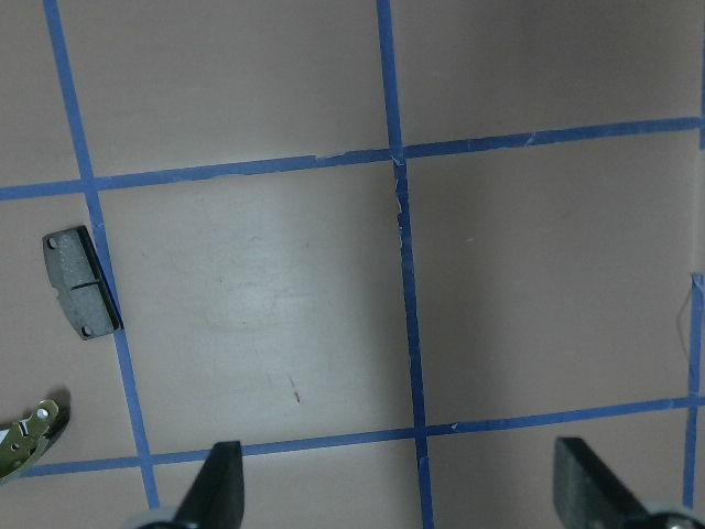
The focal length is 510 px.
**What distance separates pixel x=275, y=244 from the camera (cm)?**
About 40.8 cm.

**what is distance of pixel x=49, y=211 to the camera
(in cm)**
About 39.8 cm.

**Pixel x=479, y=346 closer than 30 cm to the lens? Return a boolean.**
False

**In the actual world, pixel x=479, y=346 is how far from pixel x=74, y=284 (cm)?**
About 33.1 cm.

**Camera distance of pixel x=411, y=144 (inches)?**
About 15.6 in.

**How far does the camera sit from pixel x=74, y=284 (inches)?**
About 15.7 in.

